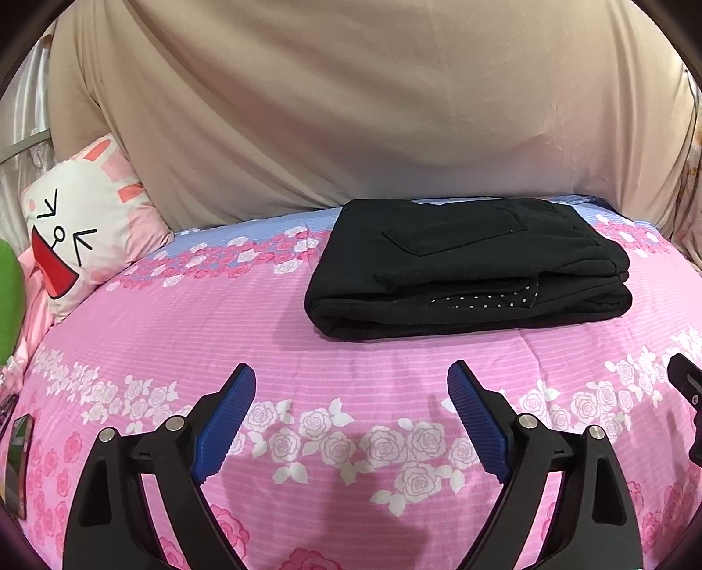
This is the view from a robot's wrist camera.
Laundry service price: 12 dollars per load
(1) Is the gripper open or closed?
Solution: It is open.
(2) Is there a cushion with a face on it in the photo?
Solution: Yes, there is a cushion with a face on the left side.
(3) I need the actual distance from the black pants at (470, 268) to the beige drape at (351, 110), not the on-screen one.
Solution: ~291 mm
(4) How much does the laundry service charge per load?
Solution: The laundry service charges 12 dollars per load.
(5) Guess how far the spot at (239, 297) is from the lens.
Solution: ~285 mm
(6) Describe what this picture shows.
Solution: An open gripper with blue pads reaches over a bed with a pink floral sheet, where a folded black garment lies in front of a beige drape and a cushion with a cartoon face sits to the left.
